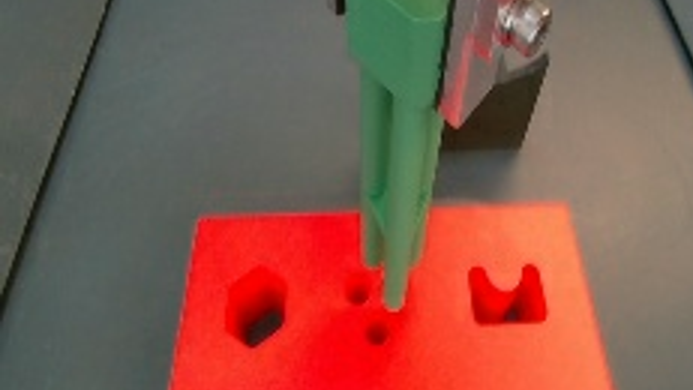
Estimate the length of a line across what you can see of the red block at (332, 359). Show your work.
Real size ~ 22.6 cm
Endpoints: (178, 359), (604, 359)
Size in pixels = 604 - 178 = 426 px
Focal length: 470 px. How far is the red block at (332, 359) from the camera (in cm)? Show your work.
Depth = focal length * real size / size in pixels = 470 * 22.6 / 426 = 24.9 cm
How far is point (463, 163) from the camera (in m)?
0.367
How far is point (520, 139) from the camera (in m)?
0.367
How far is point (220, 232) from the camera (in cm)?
28.0
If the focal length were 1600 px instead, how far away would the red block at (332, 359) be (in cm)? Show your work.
Depth = focal length * real size / size in pixels = 1600 * 22.6 / 426 = 84.9 cm
